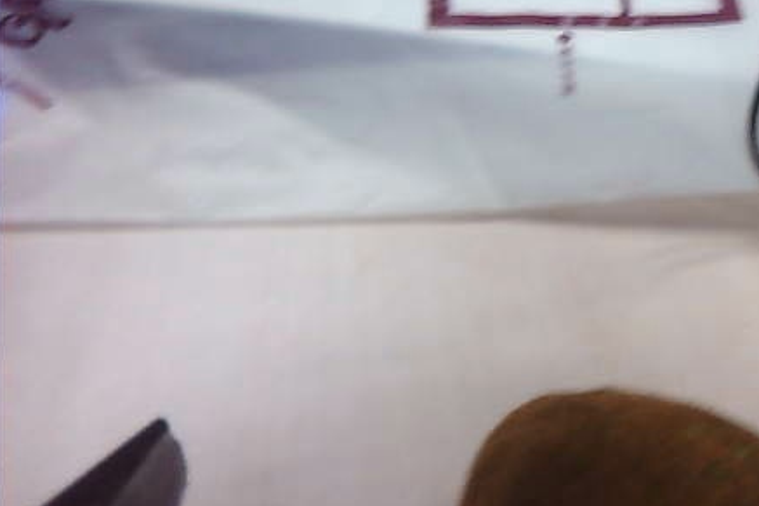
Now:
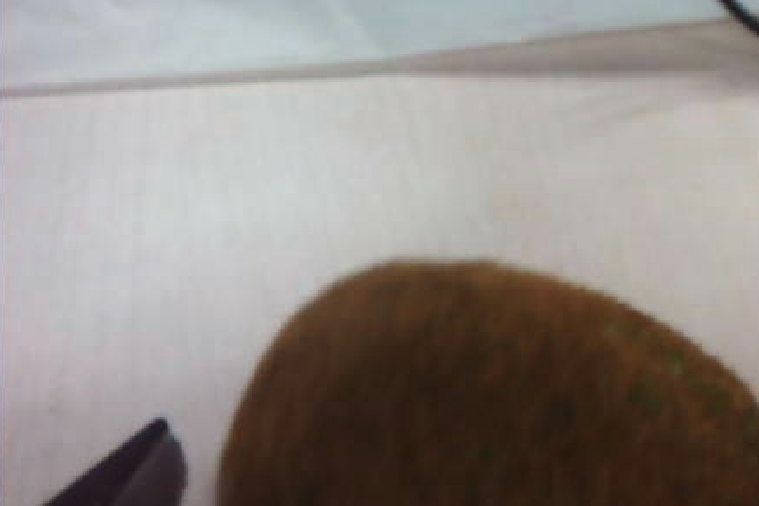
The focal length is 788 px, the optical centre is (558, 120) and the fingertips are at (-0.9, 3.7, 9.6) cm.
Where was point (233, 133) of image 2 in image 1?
[391, 262]
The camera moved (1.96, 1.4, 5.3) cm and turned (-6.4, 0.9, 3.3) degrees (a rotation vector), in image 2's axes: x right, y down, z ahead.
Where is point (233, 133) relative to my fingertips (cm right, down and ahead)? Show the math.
Same point in image 1: (391, 262)
Lens distortion: small
Corrected for the turn = (391, 262) rotated by (6.4, -0.9, -3.3) degrees = (386, 182)
Shift in x = 386 − 233 = 153 px
Pixels from centre = 386 − 558 = -172 px
Depth = (focal length × move right − pixels from centre × move ahead) ÷ shift = (788 × 1.96 − (-172) × 5.3) ÷ 153 = (1544.48 − (-911.6)) ÷ 153 = 2456.08 ÷ 153 = 16.1 cm
Right of the camera = (x − centre x) × depth ÷ focal length = (233 − 558) × 16.1 ÷ 788 = -6.6 cm
Down from the camera = (y − centre y) × depth ÷ focal length = (133 − 120) × 16.1 ÷ 788 = 0.3 cm
From the fingertips = (right, down, depth) − fingertips = (-6.6, 0.3, 16.1) − (-0.9, 3.7, 9.6) = (-5.7, -3.4, 6.5) cm
If I closed now, would that point be between the fingertips? no
